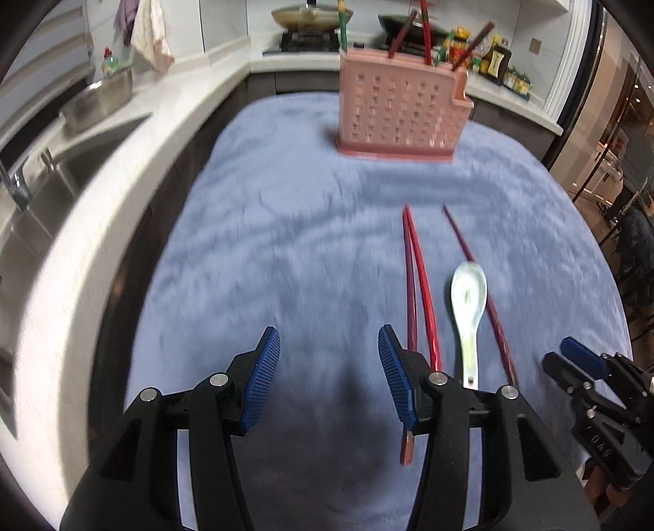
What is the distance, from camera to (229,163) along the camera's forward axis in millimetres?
312

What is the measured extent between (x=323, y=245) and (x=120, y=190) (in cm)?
24.6

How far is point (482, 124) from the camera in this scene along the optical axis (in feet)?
2.413

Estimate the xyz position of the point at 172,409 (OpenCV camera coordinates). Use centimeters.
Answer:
(-5.2, 4.9, 6.3)

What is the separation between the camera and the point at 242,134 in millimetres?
362

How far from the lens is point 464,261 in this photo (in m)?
0.230

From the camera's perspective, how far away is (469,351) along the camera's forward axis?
0.170 metres

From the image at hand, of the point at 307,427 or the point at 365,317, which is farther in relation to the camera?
the point at 365,317

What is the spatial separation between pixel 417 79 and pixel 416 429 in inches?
12.73

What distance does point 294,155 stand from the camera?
319 mm

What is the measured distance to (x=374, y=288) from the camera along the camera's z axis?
0.211 metres

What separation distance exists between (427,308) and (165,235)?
0.334 meters

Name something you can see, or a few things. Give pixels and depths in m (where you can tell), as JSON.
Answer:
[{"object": "blue cloth", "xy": [286, 245], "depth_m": 0.231}, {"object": "pink holder", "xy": [399, 112], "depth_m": 0.268}, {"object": "counter", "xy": [229, 78], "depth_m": 0.446}, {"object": "sink", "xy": [53, 188]}]

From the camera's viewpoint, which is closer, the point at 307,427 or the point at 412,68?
the point at 307,427

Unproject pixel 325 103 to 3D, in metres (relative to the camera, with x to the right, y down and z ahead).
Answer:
(-0.004, -0.334, 0.444)

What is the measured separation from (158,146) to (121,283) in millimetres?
189

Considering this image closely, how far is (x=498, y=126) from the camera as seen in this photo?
0.723 meters

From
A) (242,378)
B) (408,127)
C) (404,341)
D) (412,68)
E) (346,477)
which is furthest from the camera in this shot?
(408,127)
